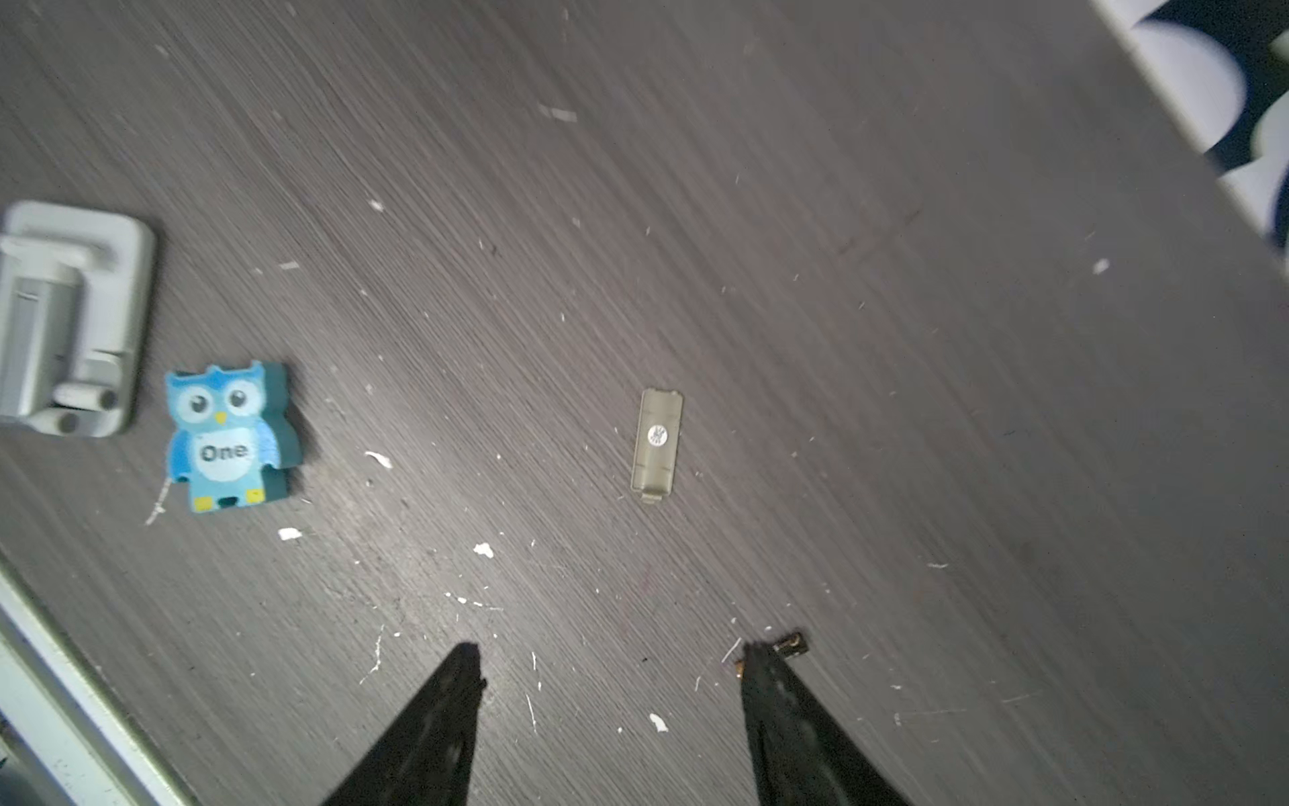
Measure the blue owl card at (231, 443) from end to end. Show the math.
Physical size ≈ 6.8 cm
Edge pixels: (220, 368), (241, 506)
Size in the image = √((241 − 220)² + (506 − 368)²) = 140 px
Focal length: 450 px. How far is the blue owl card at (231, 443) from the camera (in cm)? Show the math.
Distance = focal length × physical size ÷ size in the image = 450 × 6.8 ÷ 140 = 21.9 cm
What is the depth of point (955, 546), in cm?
27.8
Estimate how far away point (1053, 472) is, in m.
0.285
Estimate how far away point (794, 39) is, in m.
0.282
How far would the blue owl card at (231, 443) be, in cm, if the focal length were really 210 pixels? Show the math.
Distance = focal length × physical size ÷ size in the image = 210 × 6.8 ÷ 140 = 10.2 cm
